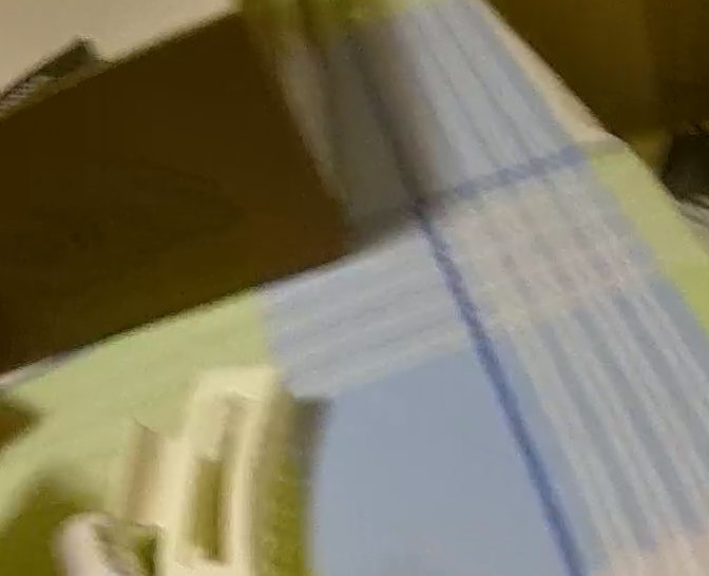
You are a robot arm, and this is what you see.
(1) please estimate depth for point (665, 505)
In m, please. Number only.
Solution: 0.212
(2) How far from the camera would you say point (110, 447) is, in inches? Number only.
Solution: 11.8
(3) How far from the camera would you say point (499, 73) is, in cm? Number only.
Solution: 38.2
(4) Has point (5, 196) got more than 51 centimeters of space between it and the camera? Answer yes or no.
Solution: no
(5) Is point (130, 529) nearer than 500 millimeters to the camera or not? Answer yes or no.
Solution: yes
